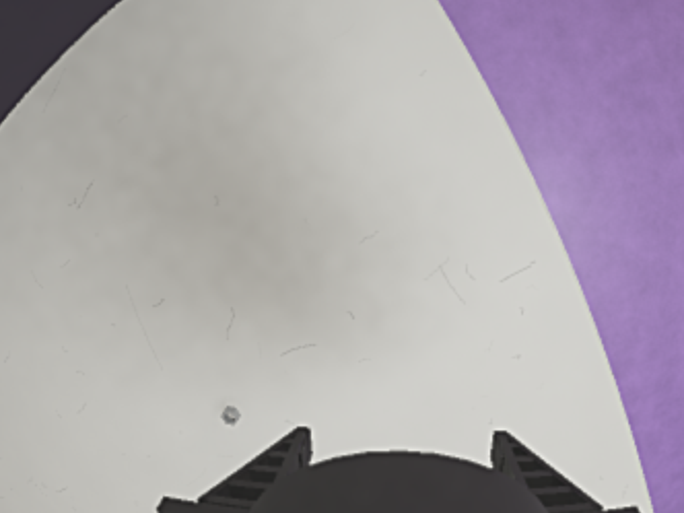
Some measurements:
How far are you from the nut at (227,419)? Measure from the fingertips. Roughly is fine.
The Euclidean distance from the gripper fingertips to the nut at (227,419) is 148 mm.
Estimate the straight-line distance from the gripper tips to the surface at (165,481). Roughly is fine.
From the fingertips, the distance to the surface at (165,481) comes to 220 mm.
how far forward along the gripper's pointing direction is the surface at (1,427) relative to the finger tips
Roughly is fine.
To be level with the surface at (1,427), the gripper must still advance 94 mm.
right of the claw: the surface at (1,427)? (Y/N)
N
How far does the hand need to go straight ahead to be even with the surface at (169,489)? Roughly is fine.
Counting only the direction the gripper points, the surface at (169,489) is ahead of the jaw tips by 96 mm.
